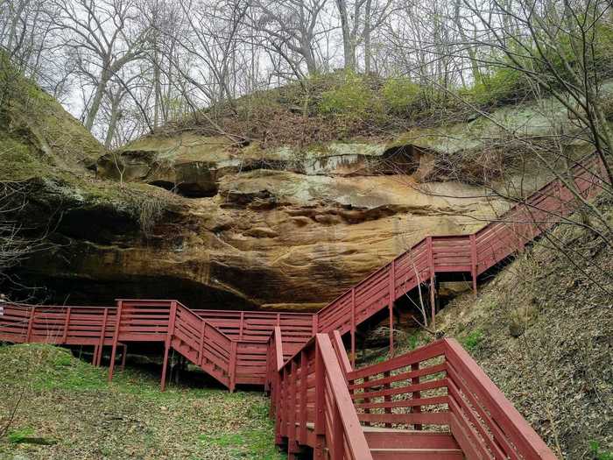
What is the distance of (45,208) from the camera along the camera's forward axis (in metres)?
14.8

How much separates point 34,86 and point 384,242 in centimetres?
1433

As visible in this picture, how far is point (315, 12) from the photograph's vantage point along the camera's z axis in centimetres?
2403

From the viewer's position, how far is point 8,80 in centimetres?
1205

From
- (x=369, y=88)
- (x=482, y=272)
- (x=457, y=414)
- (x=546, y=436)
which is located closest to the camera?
(x=457, y=414)

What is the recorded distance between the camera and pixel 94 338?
50.2ft

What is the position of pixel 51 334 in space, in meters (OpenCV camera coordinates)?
(-8.36, 3.41, 15.27)

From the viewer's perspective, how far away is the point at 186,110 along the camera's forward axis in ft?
73.3

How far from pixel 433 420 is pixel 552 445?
78.3 inches

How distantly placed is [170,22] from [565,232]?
19.2 m

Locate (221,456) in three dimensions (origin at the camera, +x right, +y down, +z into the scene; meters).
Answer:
(-1.29, 3.45, 7.09)

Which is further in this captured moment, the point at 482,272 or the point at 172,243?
the point at 172,243

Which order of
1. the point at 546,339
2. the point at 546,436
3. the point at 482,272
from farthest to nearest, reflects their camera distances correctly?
the point at 482,272 > the point at 546,339 > the point at 546,436

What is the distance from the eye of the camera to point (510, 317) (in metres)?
8.76

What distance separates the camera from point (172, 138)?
65.1 ft

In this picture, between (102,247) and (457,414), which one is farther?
(102,247)

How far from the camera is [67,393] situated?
10781 mm

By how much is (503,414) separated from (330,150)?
1496 centimetres

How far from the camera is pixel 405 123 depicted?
59.1 ft

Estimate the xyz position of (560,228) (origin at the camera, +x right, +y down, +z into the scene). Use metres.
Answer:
(5.76, -0.04, 10.55)

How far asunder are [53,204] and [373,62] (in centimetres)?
1576

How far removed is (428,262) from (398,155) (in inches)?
205
